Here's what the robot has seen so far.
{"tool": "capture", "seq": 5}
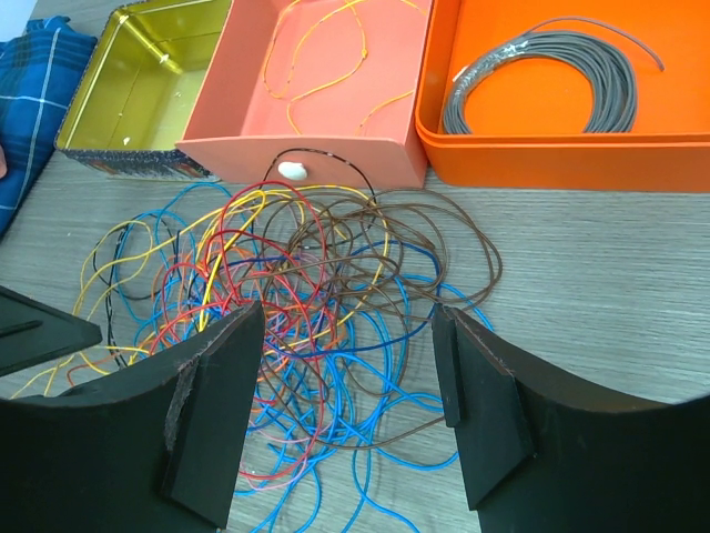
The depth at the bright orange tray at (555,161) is 248 mm.
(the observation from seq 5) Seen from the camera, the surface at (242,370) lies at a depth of 122 mm.
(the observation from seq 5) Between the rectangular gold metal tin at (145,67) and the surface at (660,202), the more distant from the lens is the rectangular gold metal tin at (145,67).
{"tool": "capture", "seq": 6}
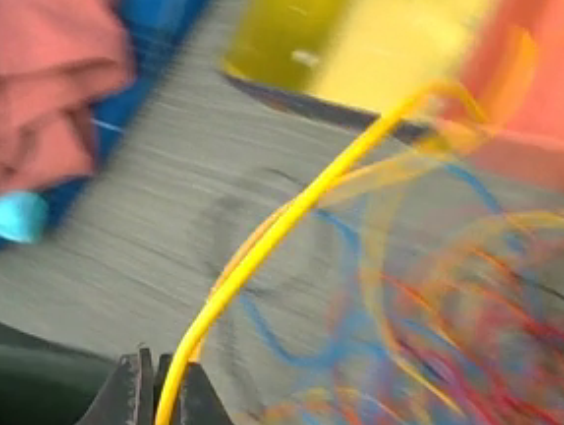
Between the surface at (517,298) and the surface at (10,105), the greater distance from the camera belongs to the surface at (10,105).
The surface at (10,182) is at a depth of 597 mm.
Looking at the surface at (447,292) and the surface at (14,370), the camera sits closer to the surface at (14,370).
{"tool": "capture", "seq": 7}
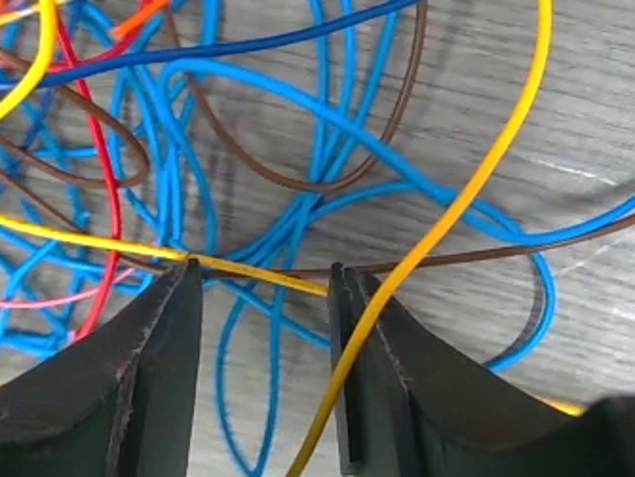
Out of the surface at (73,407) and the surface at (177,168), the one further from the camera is the surface at (177,168).
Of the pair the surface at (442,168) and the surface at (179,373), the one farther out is the surface at (442,168).
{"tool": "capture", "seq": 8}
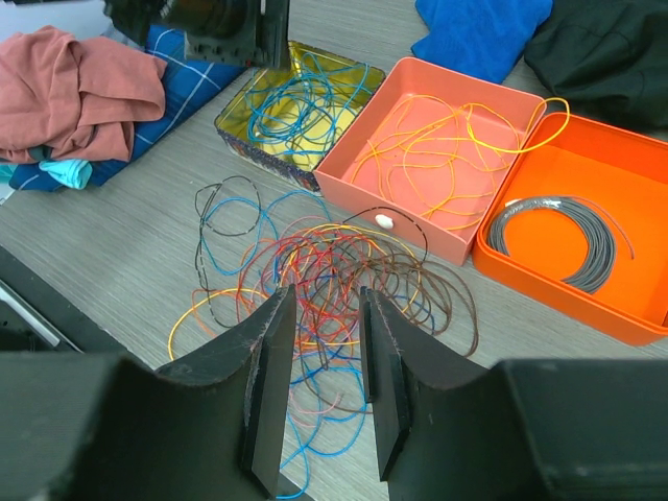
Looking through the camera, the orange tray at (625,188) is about 439 mm away.
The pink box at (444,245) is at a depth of 416 mm.
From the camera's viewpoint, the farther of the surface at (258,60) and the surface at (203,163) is the surface at (203,163).
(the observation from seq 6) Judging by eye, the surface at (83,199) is 624 mm from the camera.
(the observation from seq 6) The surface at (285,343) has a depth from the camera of 476 mm.
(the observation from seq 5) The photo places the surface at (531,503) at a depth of 74 mm.
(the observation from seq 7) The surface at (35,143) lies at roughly 157 mm from the camera.
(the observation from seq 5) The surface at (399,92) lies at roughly 347 mm from the camera.
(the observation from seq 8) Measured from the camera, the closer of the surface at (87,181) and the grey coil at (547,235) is the grey coil at (547,235).
